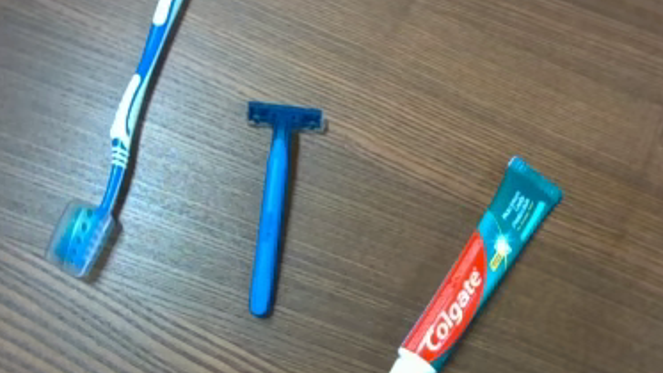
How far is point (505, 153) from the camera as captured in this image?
0.326m

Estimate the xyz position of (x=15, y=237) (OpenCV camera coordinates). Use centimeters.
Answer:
(-16.6, 2.7, 30.4)

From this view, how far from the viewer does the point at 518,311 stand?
0.304 m

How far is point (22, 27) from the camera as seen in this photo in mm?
333

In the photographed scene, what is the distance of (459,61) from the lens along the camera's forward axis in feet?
1.113

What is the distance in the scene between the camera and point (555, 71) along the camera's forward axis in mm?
340

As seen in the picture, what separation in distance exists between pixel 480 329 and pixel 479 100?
129mm

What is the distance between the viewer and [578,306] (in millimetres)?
306

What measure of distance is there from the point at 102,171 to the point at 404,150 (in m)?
0.164

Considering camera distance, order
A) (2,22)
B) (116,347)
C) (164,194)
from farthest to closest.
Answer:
(2,22)
(164,194)
(116,347)

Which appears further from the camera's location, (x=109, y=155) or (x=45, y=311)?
(x=109, y=155)

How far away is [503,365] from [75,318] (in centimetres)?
22.5

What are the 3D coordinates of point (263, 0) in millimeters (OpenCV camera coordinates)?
(-39, -106, 344)

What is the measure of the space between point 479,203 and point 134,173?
18.8 cm

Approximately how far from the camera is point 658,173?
32.7 cm

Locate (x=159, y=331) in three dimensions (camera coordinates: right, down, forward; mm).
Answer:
(-89, 75, 295)

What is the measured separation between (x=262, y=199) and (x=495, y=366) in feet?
0.502

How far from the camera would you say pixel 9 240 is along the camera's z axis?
30.3cm

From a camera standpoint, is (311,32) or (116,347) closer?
(116,347)

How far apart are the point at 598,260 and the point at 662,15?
0.159 m

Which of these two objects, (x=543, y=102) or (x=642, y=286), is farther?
(x=543, y=102)

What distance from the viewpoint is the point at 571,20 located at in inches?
13.75

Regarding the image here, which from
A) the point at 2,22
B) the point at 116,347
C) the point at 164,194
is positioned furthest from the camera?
the point at 2,22
